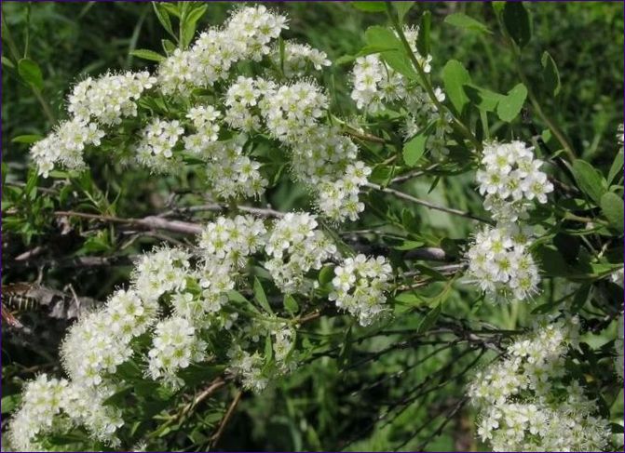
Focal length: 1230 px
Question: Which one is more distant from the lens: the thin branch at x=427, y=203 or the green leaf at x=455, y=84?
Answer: the thin branch

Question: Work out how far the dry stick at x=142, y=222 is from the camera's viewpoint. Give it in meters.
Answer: roughly 0.586 meters

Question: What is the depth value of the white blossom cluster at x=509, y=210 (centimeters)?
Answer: roughly 43.9 centimeters

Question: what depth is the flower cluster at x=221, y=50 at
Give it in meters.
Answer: roughly 0.471 meters

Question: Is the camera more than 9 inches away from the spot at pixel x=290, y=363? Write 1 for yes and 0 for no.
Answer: 1

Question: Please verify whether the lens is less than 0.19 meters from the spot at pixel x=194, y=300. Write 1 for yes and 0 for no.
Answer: 0

